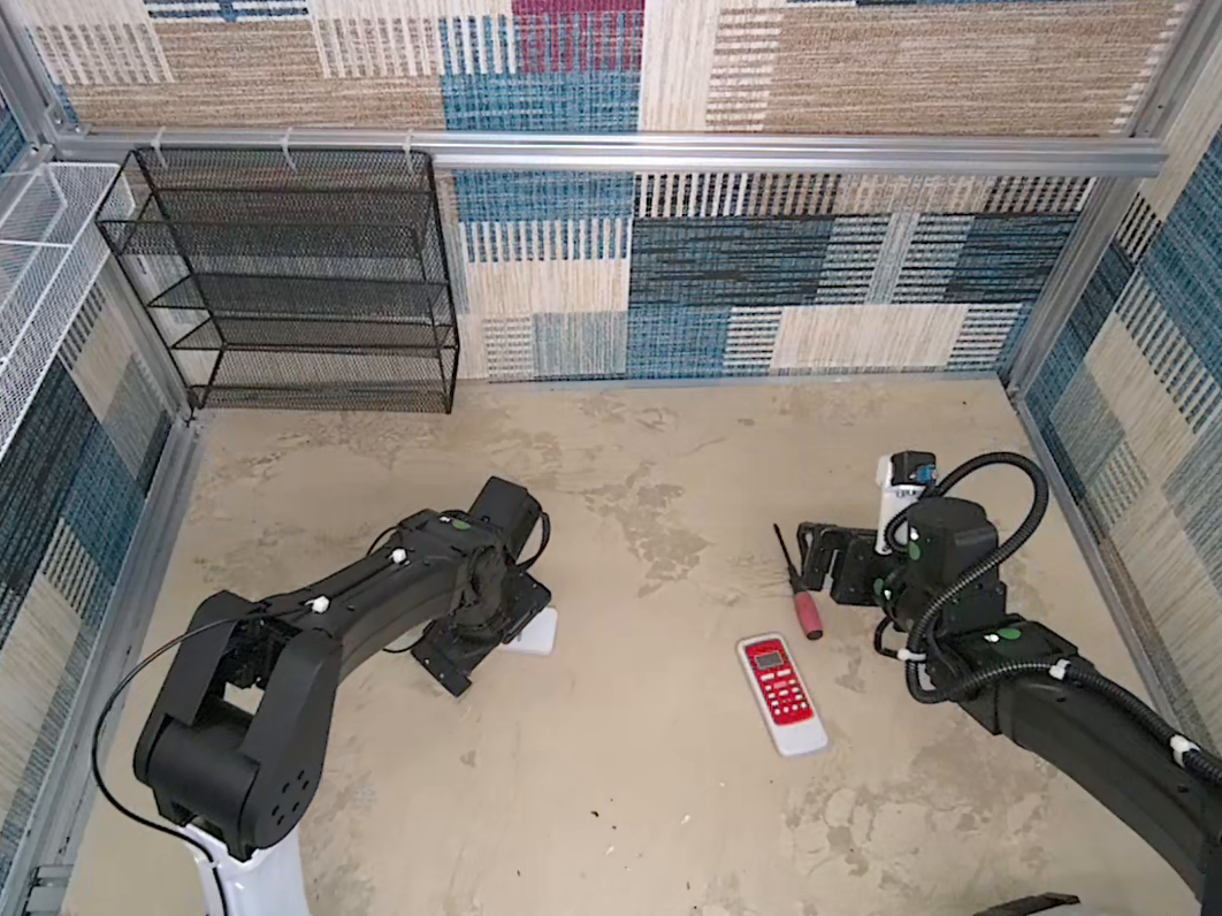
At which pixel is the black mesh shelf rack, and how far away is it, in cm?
(274, 279), 112.5 cm
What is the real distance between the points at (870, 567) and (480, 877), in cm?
46.4
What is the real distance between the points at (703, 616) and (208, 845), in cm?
61.2
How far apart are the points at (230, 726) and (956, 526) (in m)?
0.53
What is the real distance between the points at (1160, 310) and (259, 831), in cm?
104.1
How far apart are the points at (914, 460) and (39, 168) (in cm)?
91.8
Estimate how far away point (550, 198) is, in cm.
105.3
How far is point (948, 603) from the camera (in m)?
0.66
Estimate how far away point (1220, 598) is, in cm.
90.2
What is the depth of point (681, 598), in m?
1.02
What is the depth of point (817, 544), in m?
0.80
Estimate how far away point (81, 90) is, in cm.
92.3
